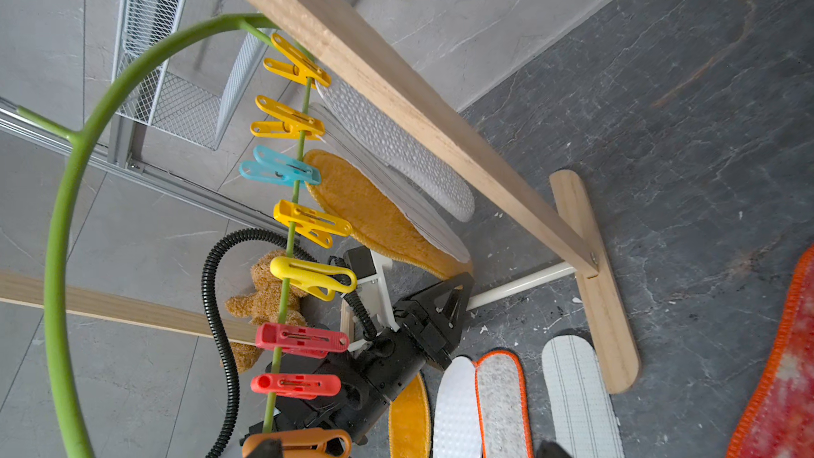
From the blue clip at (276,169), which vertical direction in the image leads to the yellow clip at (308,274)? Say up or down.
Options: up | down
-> down
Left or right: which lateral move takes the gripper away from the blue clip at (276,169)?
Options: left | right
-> right
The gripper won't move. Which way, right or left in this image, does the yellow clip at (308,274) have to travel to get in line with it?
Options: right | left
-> right
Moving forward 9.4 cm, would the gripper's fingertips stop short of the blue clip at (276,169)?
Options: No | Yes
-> Yes
